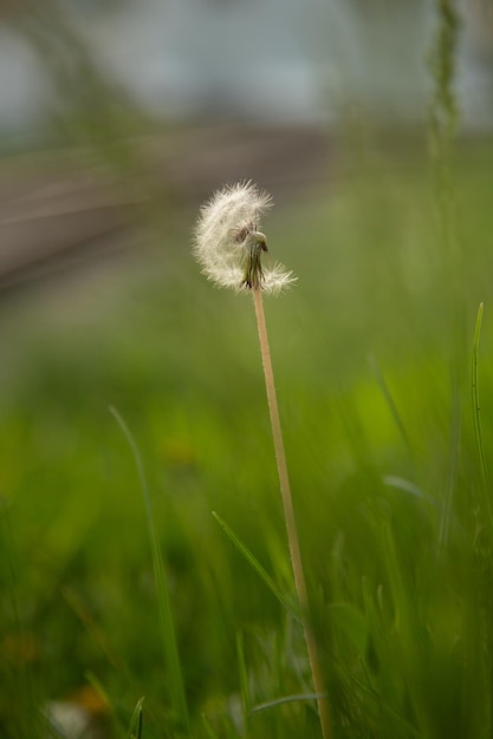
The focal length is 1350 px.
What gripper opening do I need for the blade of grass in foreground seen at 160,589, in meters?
About 0.004 m across.
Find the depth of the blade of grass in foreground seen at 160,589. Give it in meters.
Maybe 0.495 m.
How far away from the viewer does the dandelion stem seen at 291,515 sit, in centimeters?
That's 45.3 cm.
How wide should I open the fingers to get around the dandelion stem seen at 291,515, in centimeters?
About 0.4 cm.
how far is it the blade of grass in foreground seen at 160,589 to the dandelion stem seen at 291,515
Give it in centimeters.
7.0 cm or so.
